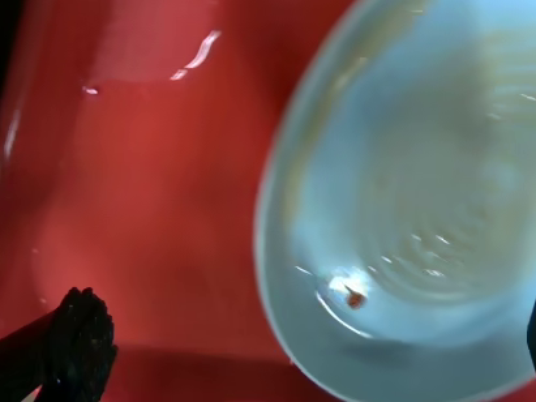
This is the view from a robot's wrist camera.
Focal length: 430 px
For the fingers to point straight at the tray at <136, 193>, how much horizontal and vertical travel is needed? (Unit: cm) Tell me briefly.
Shift it 5.1 centimeters to the left and 1.4 centimeters up.
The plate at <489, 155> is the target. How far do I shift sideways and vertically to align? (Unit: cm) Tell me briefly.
Shift it 6.0 centimeters to the right and 1.1 centimeters up.
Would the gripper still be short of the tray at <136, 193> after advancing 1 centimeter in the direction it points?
Yes.
